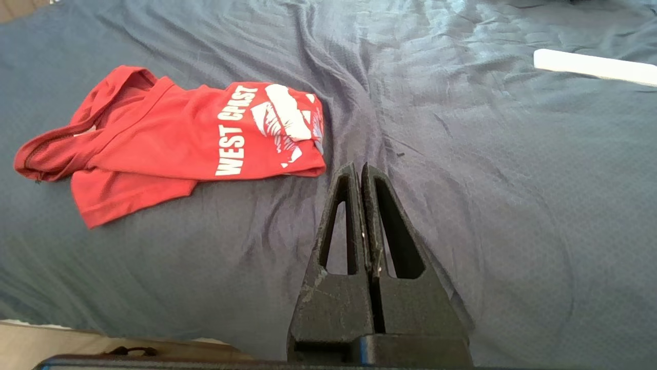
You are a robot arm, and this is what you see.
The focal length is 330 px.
Checking point [191, 37] against the shirt at [169, 139], the farther from the camera turns out to be point [191, 37].
Given point [10, 180] and point [391, 91], the farther one from the lens is point [391, 91].
The distance between the camera and point [475, 303] comes out to 28.8 cm.
Between point [551, 165] and point [482, 59], the lens is nearest to point [551, 165].
The distance from the camera to point [57, 40] is 54.4 cm.
The vector from point [10, 180] to the shirt at [169, 139] has a length of 16.4 cm.
